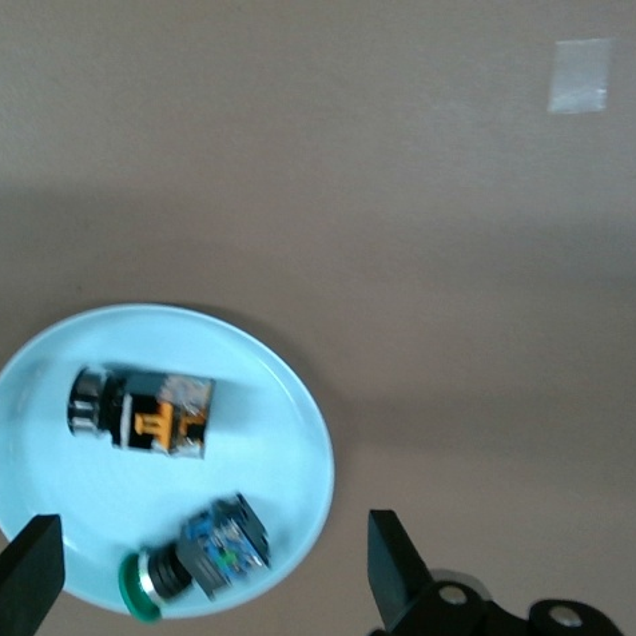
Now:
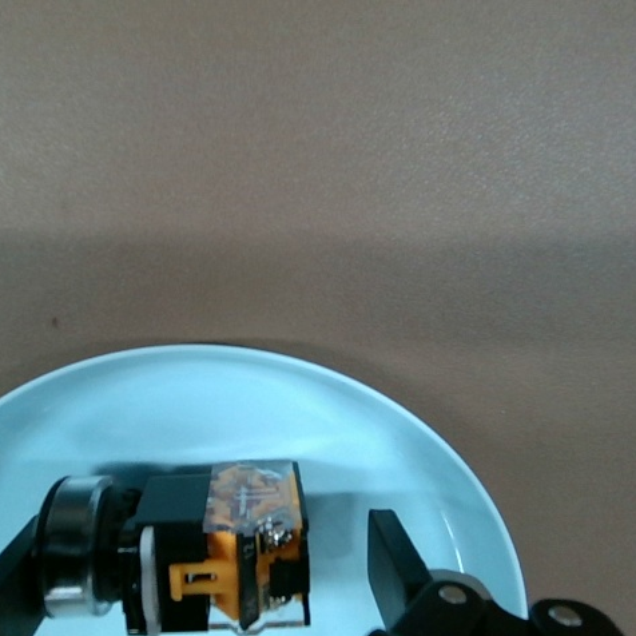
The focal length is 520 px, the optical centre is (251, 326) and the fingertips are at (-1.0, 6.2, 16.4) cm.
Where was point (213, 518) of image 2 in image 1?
[162, 397]
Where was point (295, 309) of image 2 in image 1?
[221, 289]
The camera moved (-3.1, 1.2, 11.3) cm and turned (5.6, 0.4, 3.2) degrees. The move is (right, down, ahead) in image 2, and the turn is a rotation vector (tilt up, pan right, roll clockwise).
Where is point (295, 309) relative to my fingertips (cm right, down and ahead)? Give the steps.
Match in image 1: (221, 289)
Lens distortion: small
With the camera's turn undone = (221, 289) rotated by (-5.6, -0.4, -3.2) degrees = (217, 342)
Parallax in x = 217 − 295 = -78 px
Pixels from centre = 217 − 251 = -34 px
Depth = (focal length × move right − pixels from centre × move ahead) ÷ parallax = (520 × (-3.1) − (-34) × 11.3) ÷ (-78) = (-1612 − (-384.2)) ÷ (-78) = -1227.8 ÷ (-78) = 15.7 cm
Right of the camera = (x − centre x) × depth ÷ focal length = (295 − 251) × 15.7 ÷ 520 = 1.3 cm
Down from the camera = (y − centre y) × depth ÷ focal length = (309 − 326) × 15.7 ÷ 520 = -0.5 cm
Offset = (right, down, depth) − fingertips = (1.3, -0.5, 15.7) − (-1.0, 6.2, 16.4) = (2.3, -6.7, -0.7) cm
Between the fingers? no
